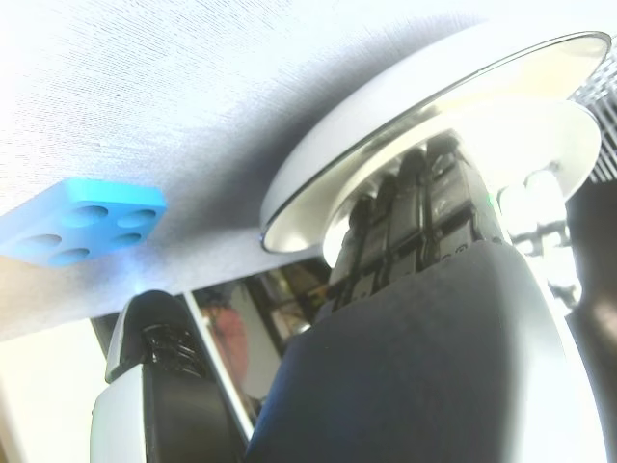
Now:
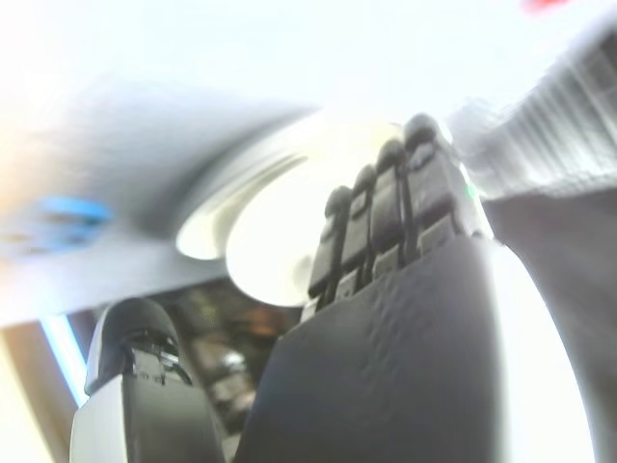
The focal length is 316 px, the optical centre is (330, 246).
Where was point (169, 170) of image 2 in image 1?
[245, 140]
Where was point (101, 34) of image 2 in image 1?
out of view
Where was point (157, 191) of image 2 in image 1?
[231, 171]
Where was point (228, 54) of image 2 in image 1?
out of view
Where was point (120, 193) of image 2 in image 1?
[184, 175]
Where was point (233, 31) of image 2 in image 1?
out of view
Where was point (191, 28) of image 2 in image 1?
out of view
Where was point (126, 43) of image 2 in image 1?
out of view
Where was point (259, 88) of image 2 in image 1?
out of view
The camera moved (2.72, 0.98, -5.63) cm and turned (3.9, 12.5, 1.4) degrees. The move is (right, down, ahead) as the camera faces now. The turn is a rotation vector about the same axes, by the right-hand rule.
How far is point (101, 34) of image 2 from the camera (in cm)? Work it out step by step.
Match in image 1: out of view, so can't triangulate
Depth by eye: about 8.5 cm
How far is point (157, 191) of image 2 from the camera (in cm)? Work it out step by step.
Match in image 1: (231, 171)
Lens distortion: small
Corrected for the turn = (231, 171) rotated by (-3.9, -12.5, -1.4) degrees = (149, 191)
Disparity in x = 149 - 157 = -8 px, too small to triangulate
Depth by eye: about 17.8 cm
